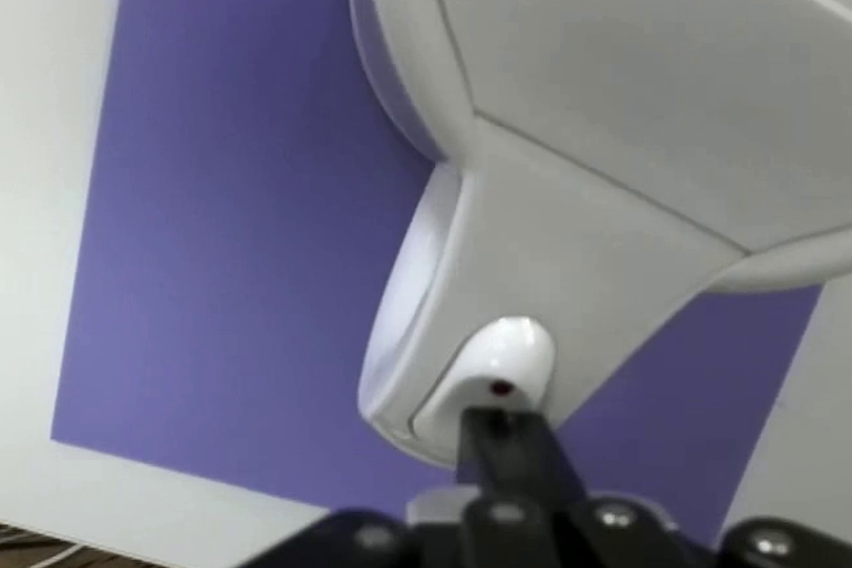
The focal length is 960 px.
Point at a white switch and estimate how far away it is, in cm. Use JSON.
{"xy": [510, 352], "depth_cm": 17.2}
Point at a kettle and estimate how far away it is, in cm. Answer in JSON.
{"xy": [736, 94], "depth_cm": 15.0}
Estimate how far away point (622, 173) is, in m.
0.160
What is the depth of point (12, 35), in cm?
32.3
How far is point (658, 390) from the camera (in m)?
0.351
